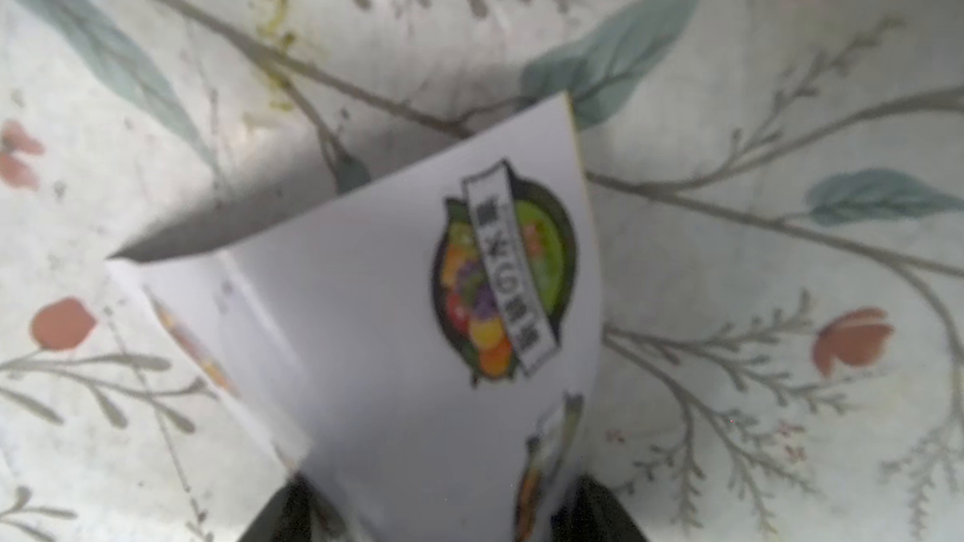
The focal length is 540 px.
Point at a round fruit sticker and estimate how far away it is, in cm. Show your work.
Pixel: (501, 283)
Edge pixels: (481, 380), (523, 178)
Size in pixels = sqrt((523 - 481)^2 + (380 - 178)^2) = 206 px
True size: about 2.4 cm
Depth = focal length * true size / size in pixels = 540 * 2.4 / 206 = 6.3 cm
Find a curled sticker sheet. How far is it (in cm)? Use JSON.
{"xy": [459, 260], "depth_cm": 6.4}
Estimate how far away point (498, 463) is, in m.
0.071
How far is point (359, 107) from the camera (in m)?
0.066
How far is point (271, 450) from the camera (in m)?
0.084
